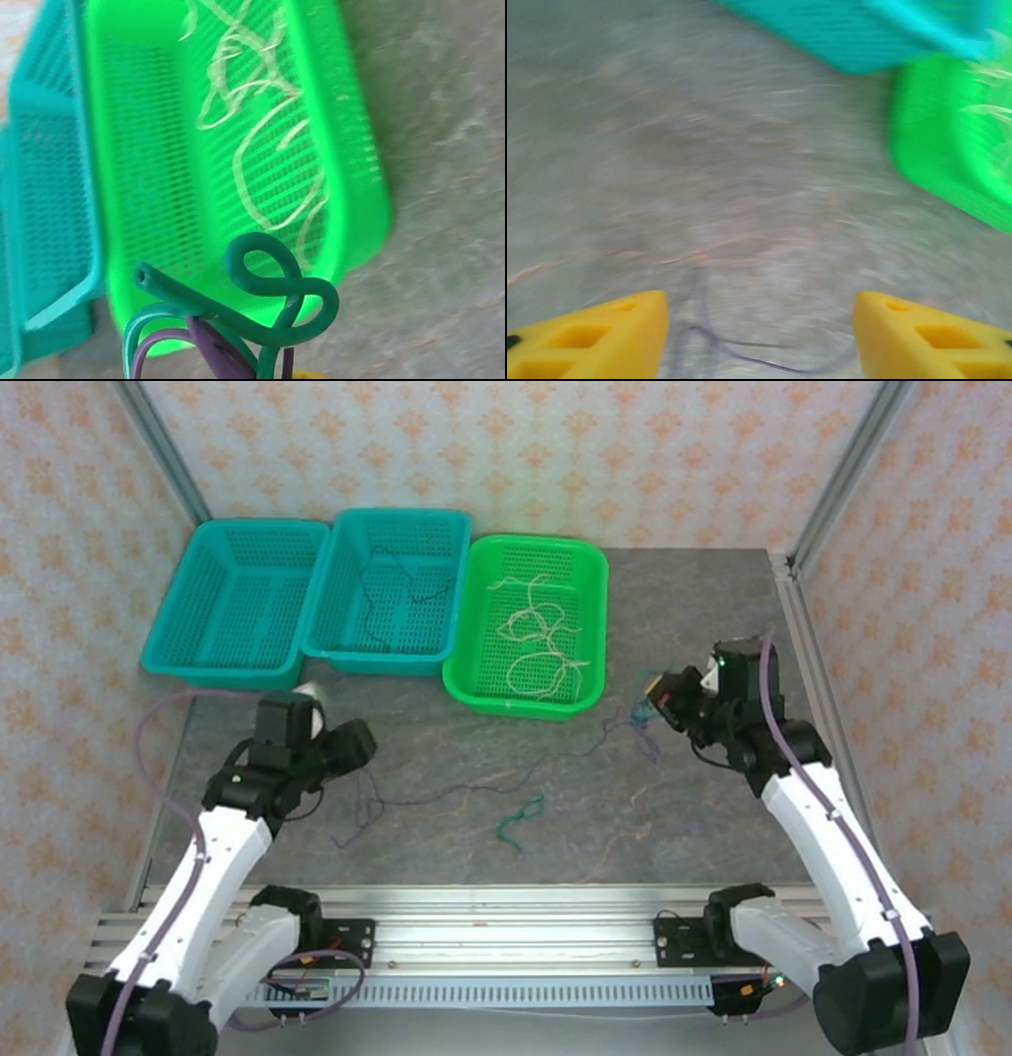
900 millimetres: is point (101, 67) farther than that from the camera? (Y/N) N
Straight-line distance, point (76, 326) to point (61, 218) in mm? 149 millimetres
From this vantage point, how far off is point (61, 218) in mm? 642 millimetres
the camera and point (420, 17) more than 590 millimetres apart? (Y/N) N
Can you tell how far point (76, 326) is from the camera in mm? 645 millimetres
what is distance of point (64, 218) to the camera
Answer in mm. 643 millimetres
Calculate the distance from point (420, 17) to point (101, 67). Answer in mm. 300 millimetres
Quick check: how far is point (296, 52) from point (64, 218) in mm? 491 millimetres
